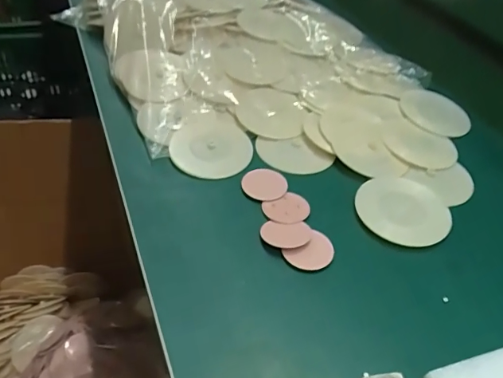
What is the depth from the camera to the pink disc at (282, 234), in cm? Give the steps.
Edge pixels: (259, 233), (311, 236)
Physical size across the view ≈ 4.5 cm
Size in pixels = √((311 − 259)² + (236 − 233)²) = 52 px
Focal length ≈ 450 px
Depth = focal length × physical size / size in pixels = 450 × 4.5 / 52 = 38.9 cm
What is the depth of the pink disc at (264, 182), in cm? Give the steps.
Edge pixels: (240, 184), (287, 184)
Physical size across the view ≈ 4.5 cm
Size in pixels = 287 − 240 = 47 px
Depth = focal length × physical size / size in pixels = 450 × 4.5 / 47 = 43.1 cm
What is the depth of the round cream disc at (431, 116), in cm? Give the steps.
Edge pixels: (400, 95), (469, 130)
Physical size across the view ≈ 9.3 cm
Size in pixels = √((469 − 400)² + (130 − 95)²) = 77 px
Depth = focal length × physical size / size in pixels = 450 × 9.3 / 77 = 54.4 cm
